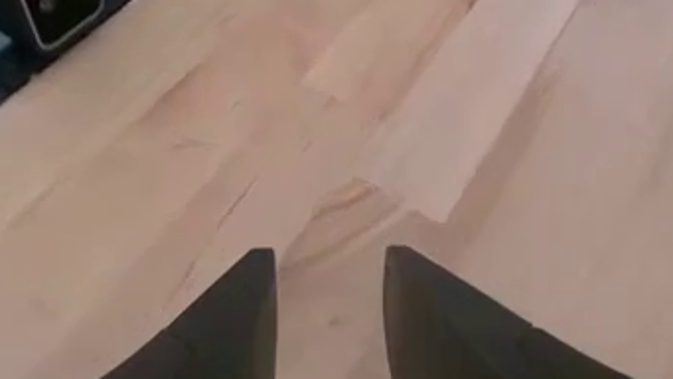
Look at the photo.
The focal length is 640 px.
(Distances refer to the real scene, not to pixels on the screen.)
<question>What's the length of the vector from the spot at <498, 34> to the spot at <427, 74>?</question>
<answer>5.2cm.</answer>
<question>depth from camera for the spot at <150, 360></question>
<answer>6.5cm.</answer>
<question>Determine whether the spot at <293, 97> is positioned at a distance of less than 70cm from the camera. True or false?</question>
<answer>True.</answer>
